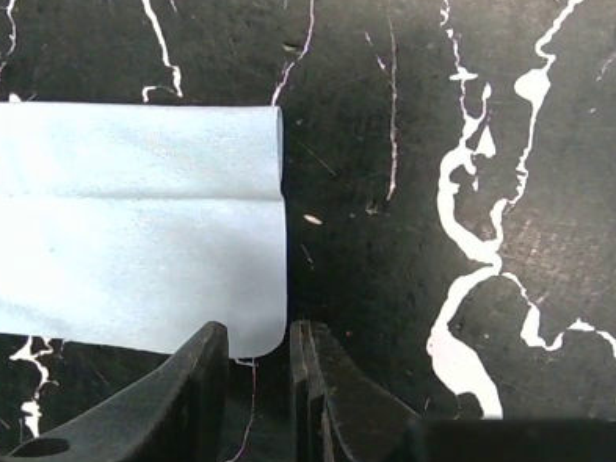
For this image, determine the depth of point (162, 205). Measure in m. -> Point (162, 205) sits about 0.154m away.
Measure how far point (554, 137) and point (391, 384) are from each other. Measure in m. -> About 0.073m apart.
please estimate depth for point (554, 137)
Measure in m. -> The camera is 0.138m from point (554, 137).
